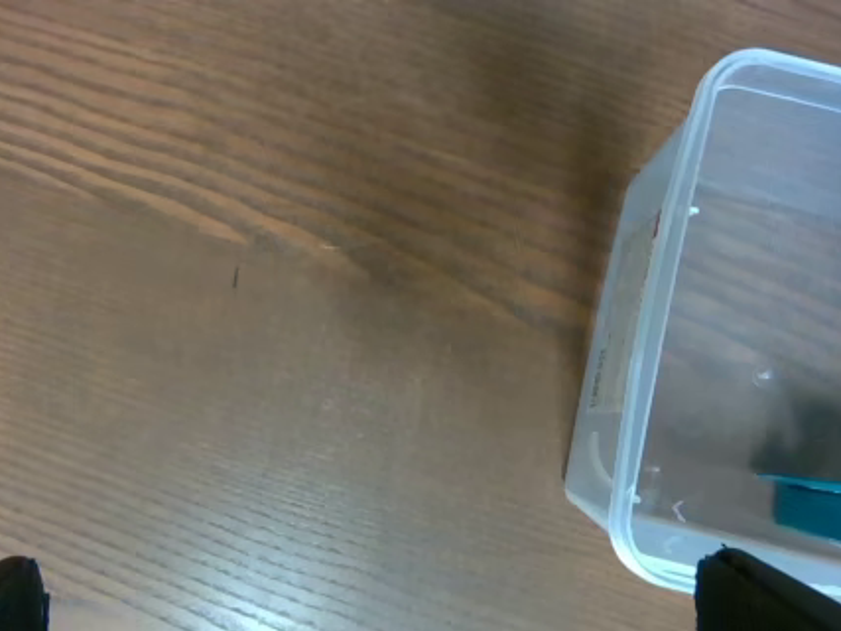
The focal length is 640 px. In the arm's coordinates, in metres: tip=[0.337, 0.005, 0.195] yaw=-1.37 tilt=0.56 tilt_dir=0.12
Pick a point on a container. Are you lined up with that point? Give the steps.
Container: at (806, 346)
Spot straight below the gripper: (368, 475)
Offset right in the picture ≈ 0.212 m
Offset up in the picture ≈ 0.064 m
Picture right, in the arm's axes = (cos(yaw), sin(yaw)) = (cos(-1.37), sin(-1.37)) = (0.199, -0.980)
Picture up, in the arm's axes = (-sin(yaw), cos(yaw)) = (0.980, 0.199)
Move = offset right * picture right + offset up * picture up = 0.212 * (0.199, -0.980) + 0.064 * (0.980, 0.199) = (0.105, -0.195) m
Target = tip + move = (0.337, 0.005) + (0.105, -0.195) = (0.442, -0.190) m
Distance to move = sqrt(0.105^2 + (-0.195)^2) = 0.221 m
Lined up (within 0.02 m)? 0.221 >= 0.02, so no
